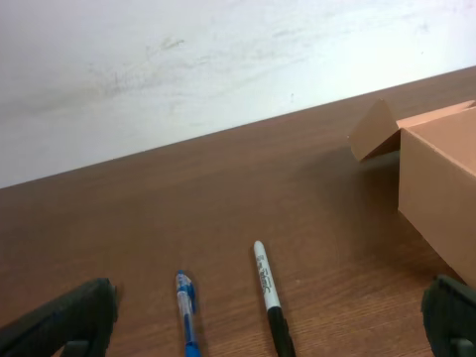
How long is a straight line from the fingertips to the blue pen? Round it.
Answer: 0.24 meters.
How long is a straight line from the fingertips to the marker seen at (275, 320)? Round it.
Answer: 0.19 meters.
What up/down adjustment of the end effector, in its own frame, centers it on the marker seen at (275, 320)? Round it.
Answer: Down 0.15 meters.
